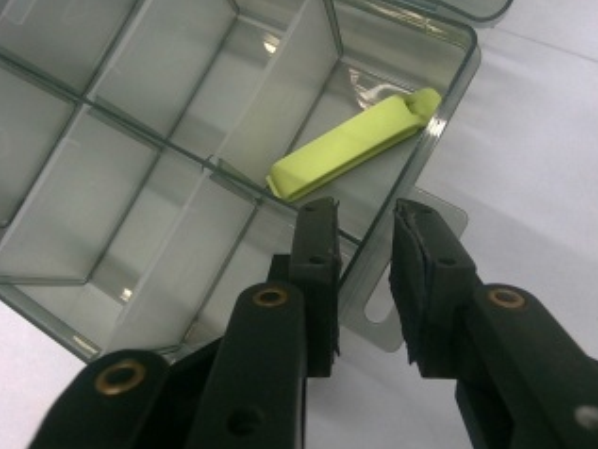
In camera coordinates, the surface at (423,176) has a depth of 14.1 cm.
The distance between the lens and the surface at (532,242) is 12.9 cm.
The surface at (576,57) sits 13.4 cm from the camera.
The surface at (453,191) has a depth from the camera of 13.8 cm.
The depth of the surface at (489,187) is 13.5 cm.
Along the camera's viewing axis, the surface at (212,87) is 16.8 cm out.
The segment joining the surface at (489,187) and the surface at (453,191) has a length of 1.2 cm.
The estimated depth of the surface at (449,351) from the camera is 7.3 cm.
